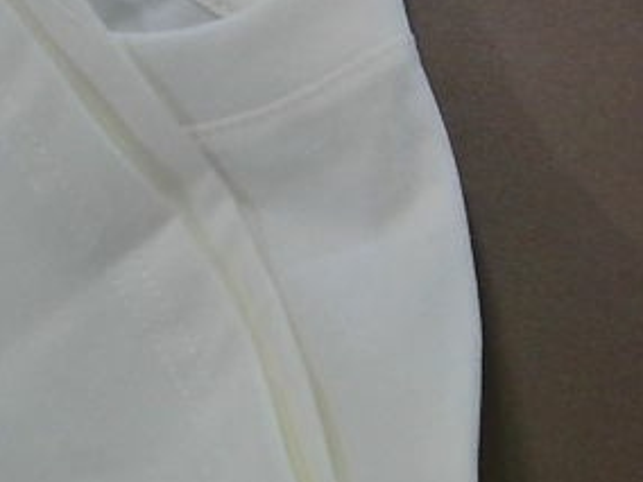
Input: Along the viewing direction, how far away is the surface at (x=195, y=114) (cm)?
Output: The surface at (x=195, y=114) lies at roughly 20.2 cm from the camera.
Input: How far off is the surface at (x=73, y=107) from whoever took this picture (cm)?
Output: From the lens, the surface at (x=73, y=107) is about 21.0 cm away.
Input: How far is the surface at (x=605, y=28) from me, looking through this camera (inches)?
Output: Measured from the camera, the surface at (x=605, y=28) is 7.7 in away.
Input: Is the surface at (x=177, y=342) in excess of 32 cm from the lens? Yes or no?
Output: no
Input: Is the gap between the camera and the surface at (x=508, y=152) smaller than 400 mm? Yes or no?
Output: yes
